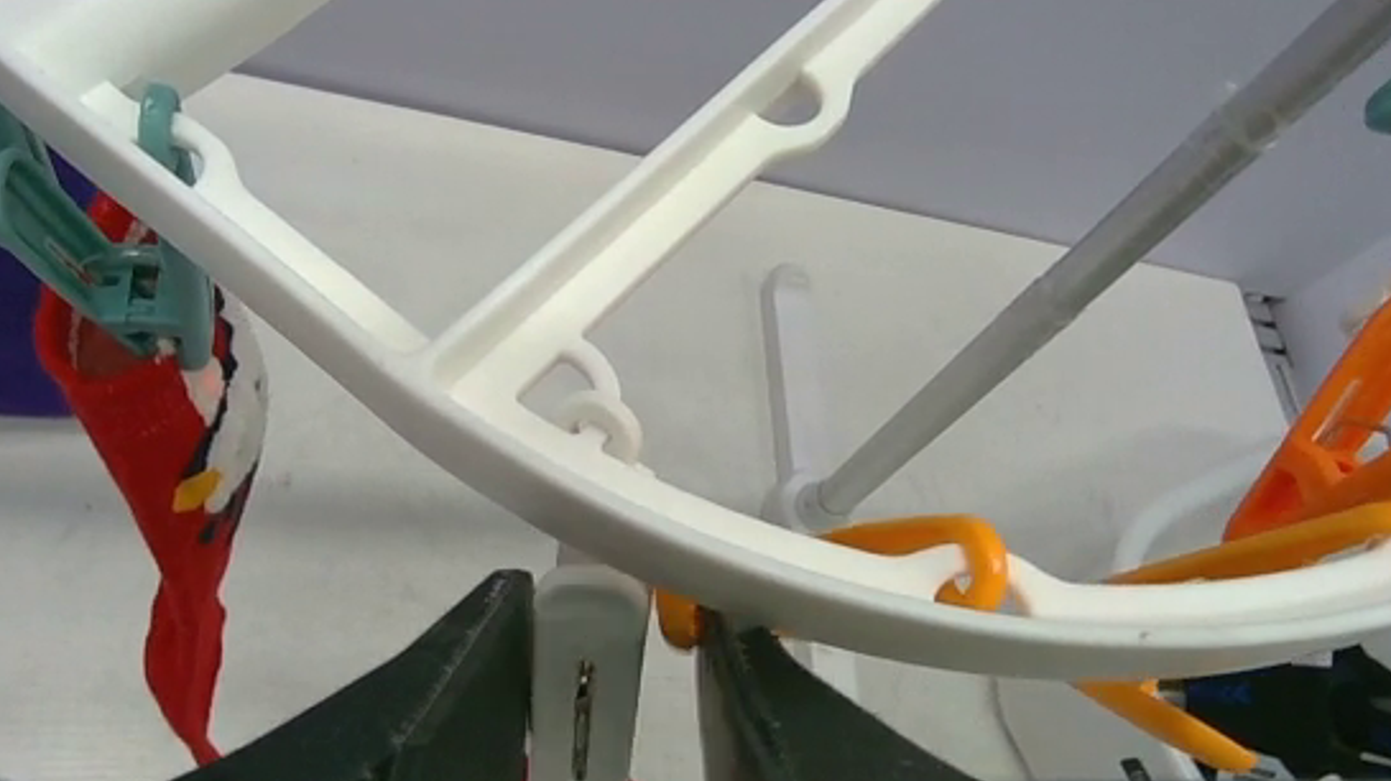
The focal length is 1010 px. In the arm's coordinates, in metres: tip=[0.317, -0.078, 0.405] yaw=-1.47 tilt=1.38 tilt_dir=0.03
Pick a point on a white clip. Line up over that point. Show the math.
White clip: pixel (593, 606)
Spot straight below the gripper: (609, 599)
Error right in the image ≈ -0.006 m
Error up in the image ≈ -0.005 m
Image right, in the arm's axes = (cos(yaw), sin(yaw)) = (cos(-1.47), sin(-1.47)) = (0.101, -0.995)
Image up, in the arm's axes = (-sin(yaw), cos(yaw)) = (0.995, 0.101)
Move = error right × image right + error up × image up = -0.006 × (0.101, -0.995) + (-0.005) × (0.995, 0.101) = (-0.006, 0.005) m
Goal = tip + move = (0.317, -0.078) + (-0.006, 0.005) = (0.311, -0.073) m
Distance to move = √((-0.006)² + 0.005²) = 0.008 m
Lined up to begin with (within 0.02 m)? 0.008 < 0.02, so yes
